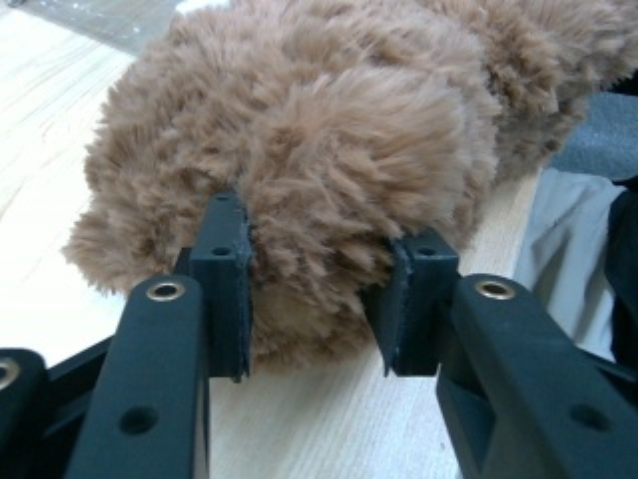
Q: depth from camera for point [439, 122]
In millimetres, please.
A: 102
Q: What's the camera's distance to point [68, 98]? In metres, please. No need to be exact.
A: 0.29
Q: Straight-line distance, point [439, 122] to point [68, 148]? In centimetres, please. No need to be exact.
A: 24
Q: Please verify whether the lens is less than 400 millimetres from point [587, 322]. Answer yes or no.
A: yes
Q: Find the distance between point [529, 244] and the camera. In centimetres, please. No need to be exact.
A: 30
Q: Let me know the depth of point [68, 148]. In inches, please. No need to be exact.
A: 10
